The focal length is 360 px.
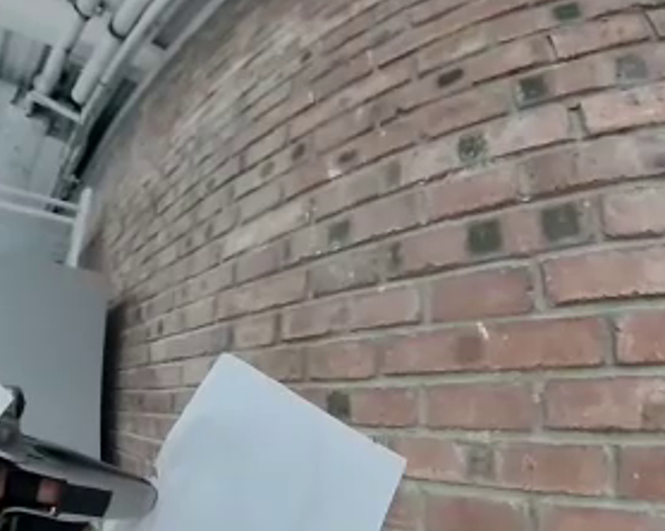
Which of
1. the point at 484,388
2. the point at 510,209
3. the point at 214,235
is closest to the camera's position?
the point at 484,388

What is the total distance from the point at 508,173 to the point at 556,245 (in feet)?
0.325

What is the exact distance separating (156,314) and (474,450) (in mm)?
779

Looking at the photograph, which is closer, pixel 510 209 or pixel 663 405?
pixel 663 405

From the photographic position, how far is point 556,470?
248mm

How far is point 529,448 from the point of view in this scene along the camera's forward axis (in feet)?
0.885

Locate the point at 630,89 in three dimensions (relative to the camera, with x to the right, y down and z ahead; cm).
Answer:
(29.7, -20.5, 30.8)

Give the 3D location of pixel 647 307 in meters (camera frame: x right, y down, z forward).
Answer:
(0.269, 0.020, 0.247)

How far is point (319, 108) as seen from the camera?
0.621 meters

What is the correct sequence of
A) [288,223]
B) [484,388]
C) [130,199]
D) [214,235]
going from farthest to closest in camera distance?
[130,199]
[214,235]
[288,223]
[484,388]

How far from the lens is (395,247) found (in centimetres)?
43.9

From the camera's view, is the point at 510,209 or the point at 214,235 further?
the point at 214,235

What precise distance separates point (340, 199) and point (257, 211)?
0.193 meters

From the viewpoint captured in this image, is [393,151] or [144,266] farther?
[144,266]

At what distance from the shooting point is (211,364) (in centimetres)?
62.6

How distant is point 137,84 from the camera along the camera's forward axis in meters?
1.713

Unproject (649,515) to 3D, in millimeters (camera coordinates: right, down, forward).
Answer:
(265, 189, 183)

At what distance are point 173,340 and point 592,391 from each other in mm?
760

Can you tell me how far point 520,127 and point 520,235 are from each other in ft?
0.428

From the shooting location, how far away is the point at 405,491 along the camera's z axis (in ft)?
1.082

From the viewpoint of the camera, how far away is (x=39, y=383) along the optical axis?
0.725 meters

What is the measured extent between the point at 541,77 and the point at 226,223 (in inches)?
22.40

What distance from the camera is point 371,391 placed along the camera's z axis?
399 millimetres
